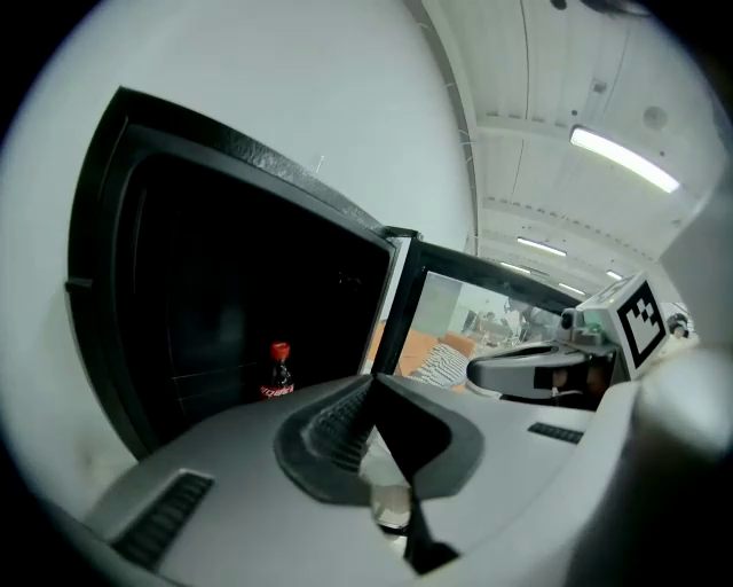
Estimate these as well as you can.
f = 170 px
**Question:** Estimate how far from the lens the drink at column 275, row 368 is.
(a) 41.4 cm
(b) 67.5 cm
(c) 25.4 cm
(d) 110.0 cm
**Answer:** (c) 25.4 cm

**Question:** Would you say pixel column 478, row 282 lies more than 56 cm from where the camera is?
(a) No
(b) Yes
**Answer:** (a) No

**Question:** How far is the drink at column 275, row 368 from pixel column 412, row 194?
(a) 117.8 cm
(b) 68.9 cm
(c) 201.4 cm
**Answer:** (a) 117.8 cm

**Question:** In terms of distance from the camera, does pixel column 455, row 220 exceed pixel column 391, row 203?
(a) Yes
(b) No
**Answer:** (a) Yes

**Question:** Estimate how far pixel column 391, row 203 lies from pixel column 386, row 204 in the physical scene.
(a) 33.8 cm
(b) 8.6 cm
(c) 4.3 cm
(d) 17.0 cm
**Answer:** (c) 4.3 cm

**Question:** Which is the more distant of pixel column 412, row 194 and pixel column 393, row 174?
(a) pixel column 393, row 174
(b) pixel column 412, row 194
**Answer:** (b) pixel column 412, row 194

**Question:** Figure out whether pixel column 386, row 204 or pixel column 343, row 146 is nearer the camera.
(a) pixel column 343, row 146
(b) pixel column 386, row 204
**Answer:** (a) pixel column 343, row 146

